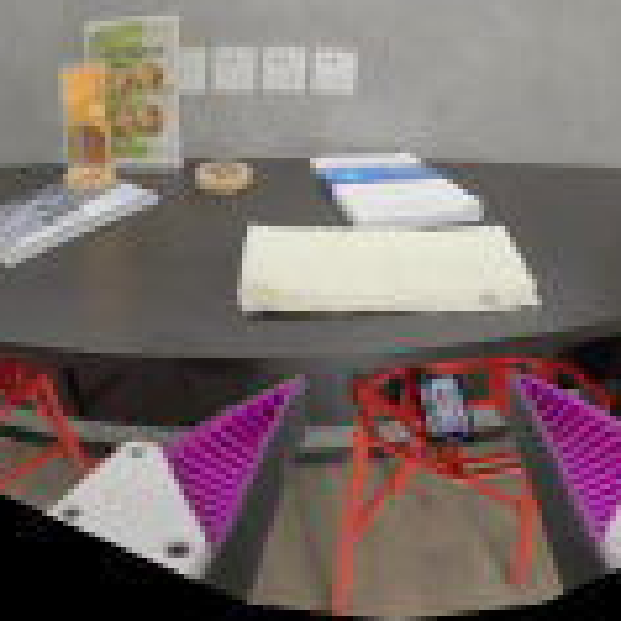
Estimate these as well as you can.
Input: What's the distance between the dark table at (123, 292) and the spot at (223, 318)? No need to be exact. (Use "not visible" if it's out of view.)
Output: 14cm
Input: Give me the depth of the booklet at (60, 218). No need to be exact. (Use "not visible" if it's out of view.)
Output: 66cm
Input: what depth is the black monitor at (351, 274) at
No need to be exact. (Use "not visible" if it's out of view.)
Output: not visible
Input: Give the pixel coordinates of the pale cream towel. (Use "not visible" if it's out of view.)
Output: (386, 271)
